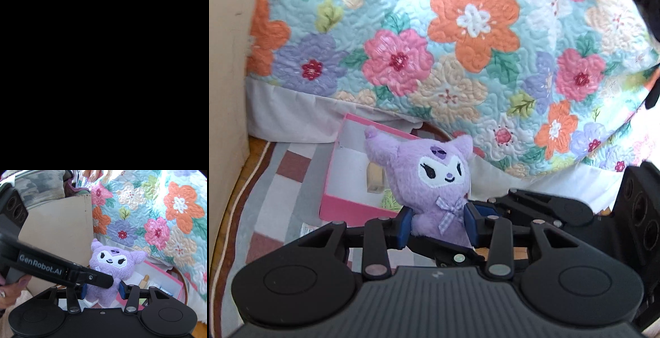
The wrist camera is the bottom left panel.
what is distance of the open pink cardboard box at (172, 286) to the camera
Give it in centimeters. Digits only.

34.5

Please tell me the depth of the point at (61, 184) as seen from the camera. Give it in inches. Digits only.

10.7

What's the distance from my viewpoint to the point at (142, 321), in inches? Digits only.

1.7

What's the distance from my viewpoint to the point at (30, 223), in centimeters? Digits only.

24.5

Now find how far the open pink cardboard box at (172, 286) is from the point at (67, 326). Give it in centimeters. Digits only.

46.1

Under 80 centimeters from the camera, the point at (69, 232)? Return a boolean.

true

